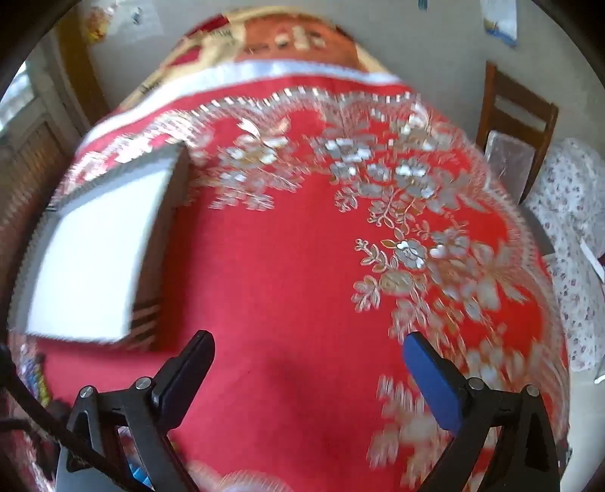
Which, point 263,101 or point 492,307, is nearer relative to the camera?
point 492,307

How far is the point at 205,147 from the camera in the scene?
0.254m

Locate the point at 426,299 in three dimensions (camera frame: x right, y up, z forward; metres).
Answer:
(0.086, -0.022, 0.147)

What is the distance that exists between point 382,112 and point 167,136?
309mm

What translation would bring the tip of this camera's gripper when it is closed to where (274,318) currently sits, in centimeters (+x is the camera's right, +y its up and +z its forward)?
(-2.1, 0.5, 1.9)

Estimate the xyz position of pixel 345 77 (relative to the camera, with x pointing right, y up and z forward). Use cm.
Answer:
(6.4, 29.9, 27.1)

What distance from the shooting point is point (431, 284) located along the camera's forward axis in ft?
0.502

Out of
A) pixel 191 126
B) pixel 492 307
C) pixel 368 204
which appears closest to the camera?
pixel 492 307

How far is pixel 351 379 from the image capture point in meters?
0.127

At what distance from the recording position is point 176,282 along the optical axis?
0.163 metres

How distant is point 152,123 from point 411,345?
43.3 cm

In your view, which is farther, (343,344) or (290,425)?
(343,344)

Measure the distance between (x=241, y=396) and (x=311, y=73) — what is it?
0.405 m

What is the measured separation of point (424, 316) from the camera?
14.2 centimetres

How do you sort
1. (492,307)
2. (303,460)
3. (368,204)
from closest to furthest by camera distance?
(303,460), (492,307), (368,204)

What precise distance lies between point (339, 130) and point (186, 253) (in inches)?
8.87

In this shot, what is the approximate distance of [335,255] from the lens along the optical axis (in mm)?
168

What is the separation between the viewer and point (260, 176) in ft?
0.709

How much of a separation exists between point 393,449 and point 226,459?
10.3 cm

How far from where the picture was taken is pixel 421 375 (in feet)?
0.286

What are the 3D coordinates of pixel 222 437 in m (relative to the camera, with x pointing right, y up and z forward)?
(-0.051, -0.105, 0.110)

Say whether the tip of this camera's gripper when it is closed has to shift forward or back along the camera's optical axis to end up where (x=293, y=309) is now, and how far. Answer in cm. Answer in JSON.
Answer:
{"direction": "forward", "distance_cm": 2.1}

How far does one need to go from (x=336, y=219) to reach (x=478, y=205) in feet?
0.524

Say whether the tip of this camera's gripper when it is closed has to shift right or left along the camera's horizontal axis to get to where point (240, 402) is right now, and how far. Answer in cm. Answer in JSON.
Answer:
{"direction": "left", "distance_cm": 4.0}

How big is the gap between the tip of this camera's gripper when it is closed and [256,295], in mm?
46

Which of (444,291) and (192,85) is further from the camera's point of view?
(192,85)

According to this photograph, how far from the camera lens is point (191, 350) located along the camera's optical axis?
8.9 centimetres
